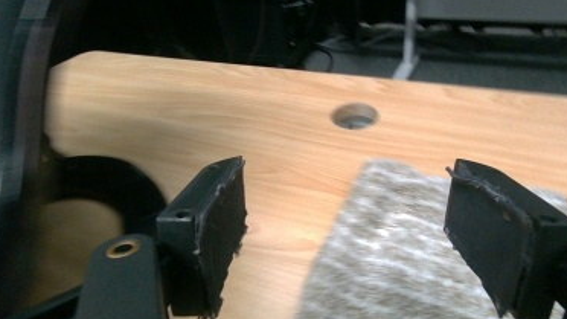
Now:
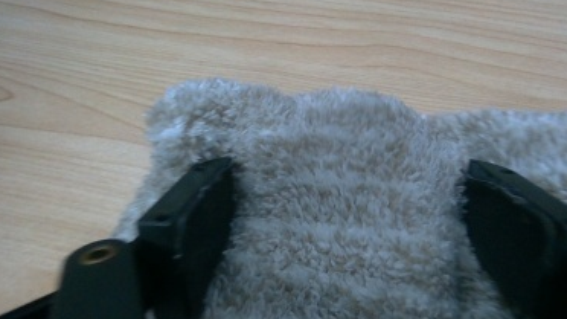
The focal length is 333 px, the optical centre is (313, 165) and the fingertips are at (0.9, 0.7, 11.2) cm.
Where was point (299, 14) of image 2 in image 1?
[406, 142]
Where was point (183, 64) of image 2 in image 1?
[352, 163]
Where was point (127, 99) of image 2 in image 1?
[328, 176]
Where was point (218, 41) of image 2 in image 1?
[367, 153]
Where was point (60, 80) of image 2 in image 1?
[296, 166]
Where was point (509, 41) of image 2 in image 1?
[523, 161]
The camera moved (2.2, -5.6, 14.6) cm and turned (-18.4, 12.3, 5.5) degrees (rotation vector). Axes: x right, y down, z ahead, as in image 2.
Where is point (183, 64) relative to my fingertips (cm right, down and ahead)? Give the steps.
In image 1: (352, 163)
Lens distortion: small
Without the rotation = (352, 163) rotated by (18.4, -12.3, -5.5) degrees = (274, 51)
Parallax in x = 274 - 183 = 91 px
Pixels from centre = 274 - 313 = -39 px
Depth = (focal length · move right - pixels from centre · move ahead) / parallax = (333 · 2.2 - (-39) · 14.6) / 91 = (732.6 - (-569.4)) / 91 = 1302 / 91 = 14.3 cm
Right of the camera = (x - centre x) · depth / focal length = (183 - 313) · 14.3 / 333 = -5.6 cm
Down from the camera = (y - centre y) · depth / focal length = (64 - 165) · 14.3 / 333 = -4.3 cm
From the fingertips = (right, down, depth) - fingertips = (-5.6, -4.3, 14.3) - (0.9, 0.7, 11.2) = (-6.5, -5.0, 3.1) cm
Is that point where the fingertips would close? no
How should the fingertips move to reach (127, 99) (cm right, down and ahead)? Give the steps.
In image 1: (328, 176)
Lens distortion: small
Without the rotation = (328, 176) rotated by (18.4, -12.3, -5.5) degrees = (250, 67)
Parallax in x = 250 - 127 = 123 px
Pixels from centre = 250 - 313 = -63 px
Depth = (focal length · move right - pixels from centre · move ahead) / parallax = (333 · 2.2 - (-63) · 14.6) / 123 = (732.6 - (-919.8)) / 123 = 1652.4 / 123 = 13.4 cm
Right of the camera = (x - centre x) · depth / focal length = (127 - 313) · 13.4 / 333 = -7.5 cm
Down from the camera = (y - centre y) · depth / focal length = (99 - 165) · 13.4 / 333 = -2.7 cm
From the fingertips = (right, down, depth) - fingertips = (-7.5, -2.7, 13.4) - (0.9, 0.7, 11.2) = (-8.4, -3.4, 2.2) cm
Is that point where the fingertips would close? no
